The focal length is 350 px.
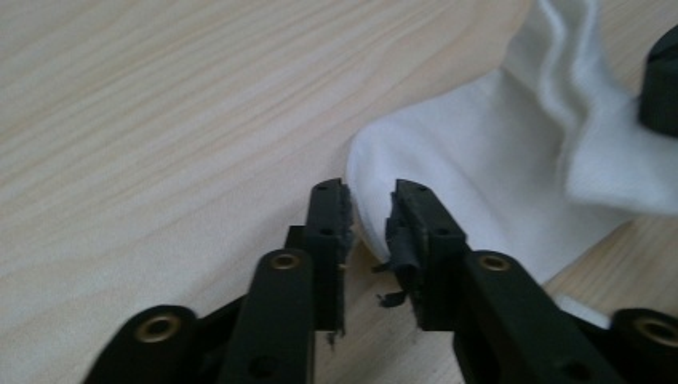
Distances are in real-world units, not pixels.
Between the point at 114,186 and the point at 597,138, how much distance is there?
150 millimetres

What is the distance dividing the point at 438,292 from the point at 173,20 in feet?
0.54

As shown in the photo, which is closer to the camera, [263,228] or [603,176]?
[603,176]

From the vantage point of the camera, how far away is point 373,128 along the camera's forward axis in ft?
0.42

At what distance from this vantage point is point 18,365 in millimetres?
101

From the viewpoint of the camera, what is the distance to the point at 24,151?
12.8cm

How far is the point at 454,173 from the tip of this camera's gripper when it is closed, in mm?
35

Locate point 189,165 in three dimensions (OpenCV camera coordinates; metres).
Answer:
(-0.057, -0.010, 0.131)

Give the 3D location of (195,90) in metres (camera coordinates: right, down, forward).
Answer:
(-0.060, -0.043, 0.145)

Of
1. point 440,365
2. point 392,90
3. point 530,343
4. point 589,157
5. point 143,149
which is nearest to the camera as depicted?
point 530,343

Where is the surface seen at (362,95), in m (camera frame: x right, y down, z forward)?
(0.010, -0.042, 0.150)

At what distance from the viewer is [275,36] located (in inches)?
6.33

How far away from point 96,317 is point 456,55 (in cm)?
17.7

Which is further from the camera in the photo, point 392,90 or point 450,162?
point 392,90

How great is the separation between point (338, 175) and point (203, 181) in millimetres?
50

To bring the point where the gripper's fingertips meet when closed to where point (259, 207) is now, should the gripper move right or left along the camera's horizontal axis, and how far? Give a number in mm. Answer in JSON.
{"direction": "left", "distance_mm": 38}

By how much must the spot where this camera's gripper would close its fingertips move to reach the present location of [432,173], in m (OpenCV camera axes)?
(0.023, -0.014, 0.007)

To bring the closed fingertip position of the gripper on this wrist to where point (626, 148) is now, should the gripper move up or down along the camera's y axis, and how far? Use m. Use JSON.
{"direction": "up", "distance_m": 0.018}

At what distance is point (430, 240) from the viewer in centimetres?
7.1

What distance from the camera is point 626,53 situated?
0.17 m

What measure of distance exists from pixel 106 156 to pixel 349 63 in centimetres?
10.6

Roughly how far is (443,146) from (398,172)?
22mm

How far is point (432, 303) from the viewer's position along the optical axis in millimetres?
72

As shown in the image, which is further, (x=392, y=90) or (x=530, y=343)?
(x=392, y=90)

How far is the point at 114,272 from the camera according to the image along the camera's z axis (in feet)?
0.37

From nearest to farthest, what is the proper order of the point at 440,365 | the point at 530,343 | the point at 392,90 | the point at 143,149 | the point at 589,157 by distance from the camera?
the point at 530,343 → the point at 589,157 → the point at 440,365 → the point at 143,149 → the point at 392,90

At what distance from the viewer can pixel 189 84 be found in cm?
14.6
